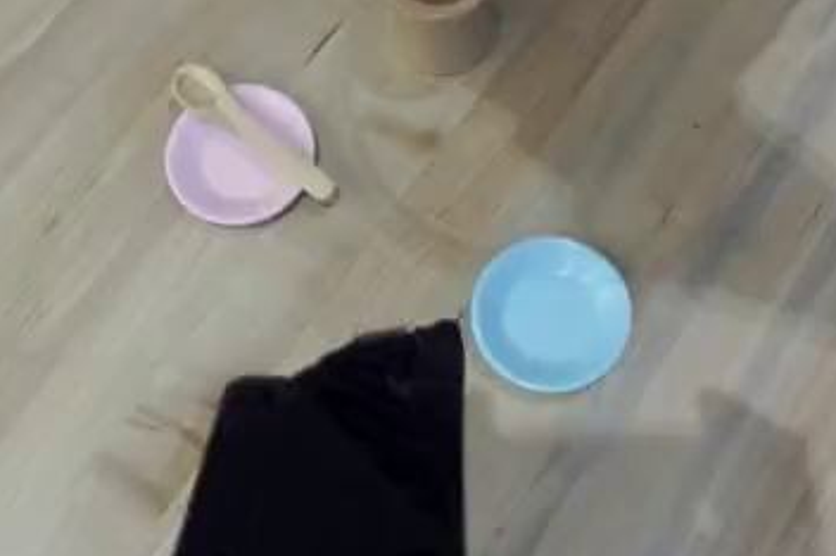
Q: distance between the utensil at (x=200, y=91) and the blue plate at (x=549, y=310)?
about 21.9 centimeters
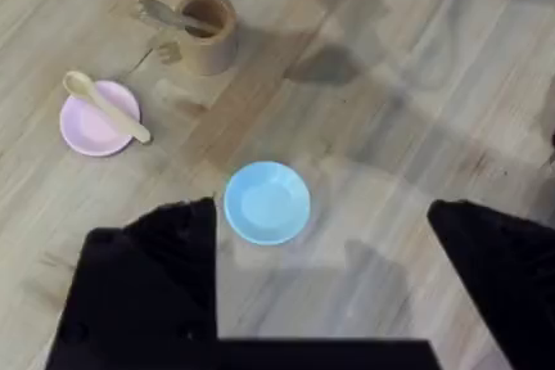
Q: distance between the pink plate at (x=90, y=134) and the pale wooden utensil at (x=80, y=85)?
about 5.0 centimeters
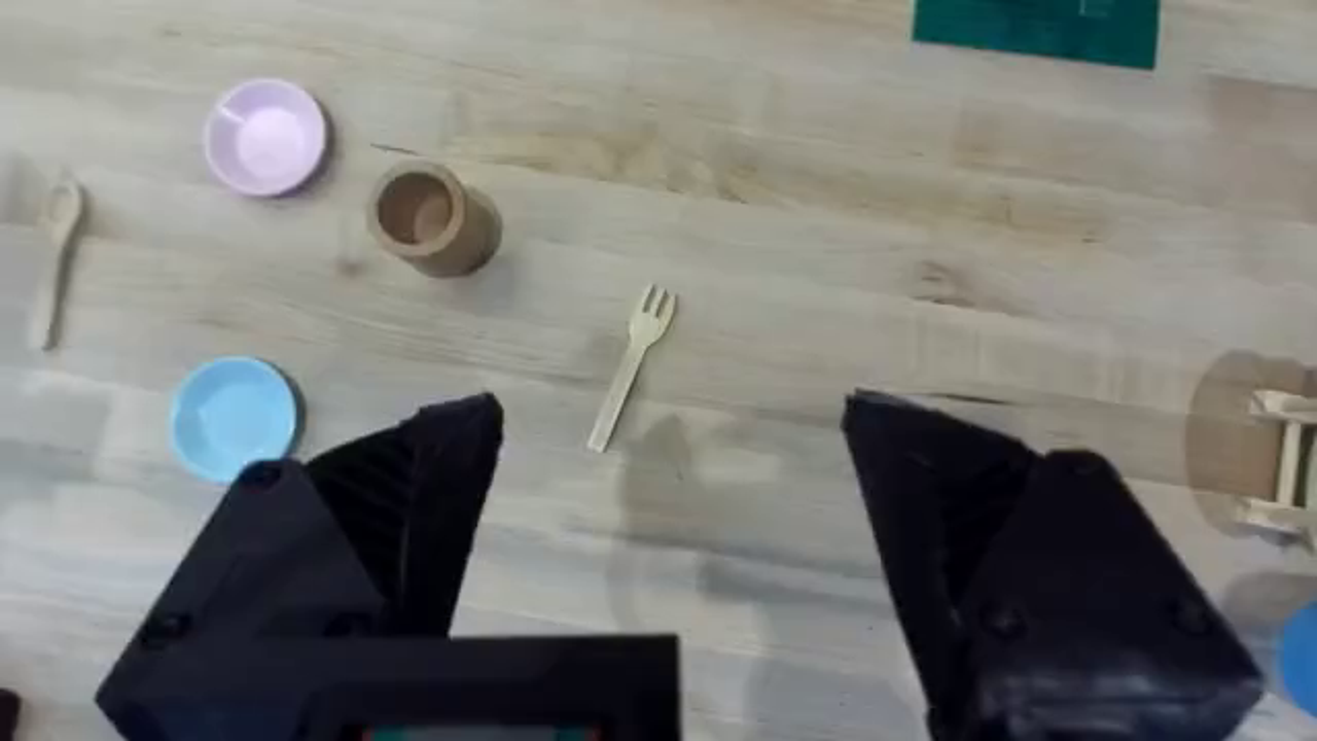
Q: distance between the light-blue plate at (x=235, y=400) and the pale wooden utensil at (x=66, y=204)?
about 17.9 centimeters
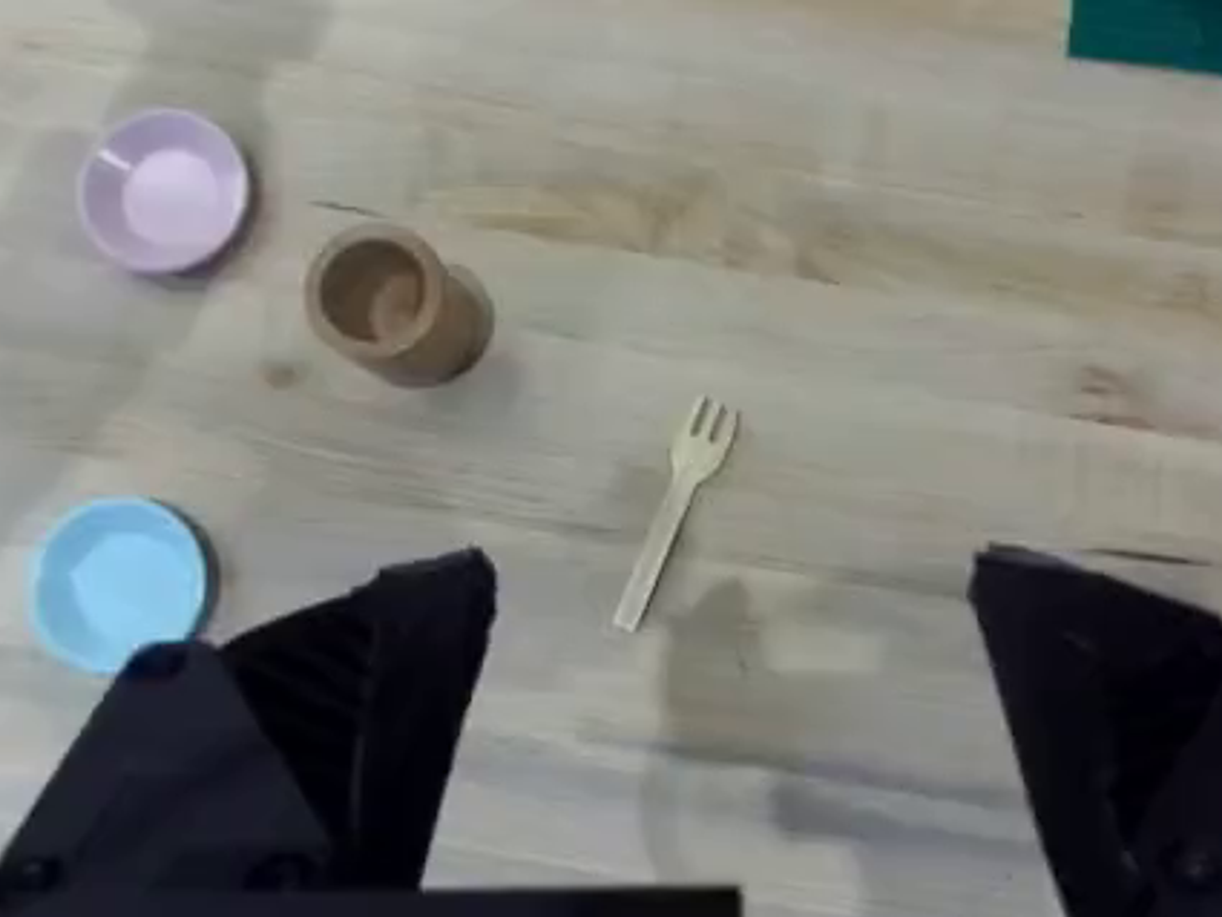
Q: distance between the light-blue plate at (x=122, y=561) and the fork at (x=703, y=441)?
about 27.0 centimeters
